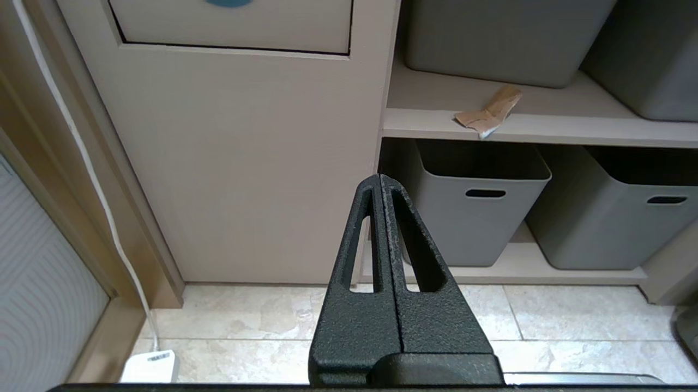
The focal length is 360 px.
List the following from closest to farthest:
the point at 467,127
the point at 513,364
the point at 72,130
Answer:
the point at 72,130 < the point at 467,127 < the point at 513,364

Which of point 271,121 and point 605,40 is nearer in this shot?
point 271,121

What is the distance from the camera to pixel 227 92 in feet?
1.656

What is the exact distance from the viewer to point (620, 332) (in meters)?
0.819

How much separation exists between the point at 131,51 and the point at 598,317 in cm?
107.4

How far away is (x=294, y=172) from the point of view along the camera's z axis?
23.95 inches

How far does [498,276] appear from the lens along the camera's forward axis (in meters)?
0.877

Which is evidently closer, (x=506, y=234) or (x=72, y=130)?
(x=72, y=130)

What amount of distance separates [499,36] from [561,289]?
2.092 ft

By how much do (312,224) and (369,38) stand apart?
366mm

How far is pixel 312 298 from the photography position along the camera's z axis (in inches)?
32.96

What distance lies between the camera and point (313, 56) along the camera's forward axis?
477mm

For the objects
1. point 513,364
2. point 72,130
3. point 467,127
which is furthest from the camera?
point 513,364

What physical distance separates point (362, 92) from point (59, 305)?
58.2cm

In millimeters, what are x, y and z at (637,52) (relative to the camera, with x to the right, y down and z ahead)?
(526, -267, 645)

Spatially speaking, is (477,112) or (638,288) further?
(638,288)

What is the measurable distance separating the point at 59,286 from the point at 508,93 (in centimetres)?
79.8

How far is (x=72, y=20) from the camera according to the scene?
0.431 meters

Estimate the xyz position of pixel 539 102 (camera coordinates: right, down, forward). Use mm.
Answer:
(361, -182, 671)

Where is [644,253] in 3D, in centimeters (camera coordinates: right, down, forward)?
(71.0, 13.3, 84.7)

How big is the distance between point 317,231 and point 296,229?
1.62 inches

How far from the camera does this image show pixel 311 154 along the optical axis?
0.586m

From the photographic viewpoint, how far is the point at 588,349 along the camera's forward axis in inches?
30.94
